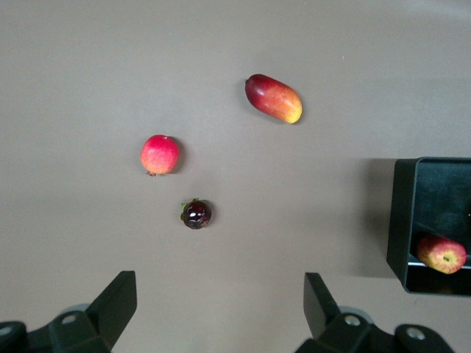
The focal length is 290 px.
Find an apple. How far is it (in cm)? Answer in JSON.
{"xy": [441, 254], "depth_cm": 51.2}
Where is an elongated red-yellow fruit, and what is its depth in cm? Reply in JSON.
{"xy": [274, 98], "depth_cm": 52.4}
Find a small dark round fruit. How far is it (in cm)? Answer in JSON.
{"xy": [196, 213], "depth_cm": 58.0}
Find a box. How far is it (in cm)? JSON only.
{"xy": [401, 213], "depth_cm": 52.6}
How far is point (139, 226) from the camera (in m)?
0.647
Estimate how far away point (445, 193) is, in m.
0.563
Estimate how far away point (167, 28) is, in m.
0.581
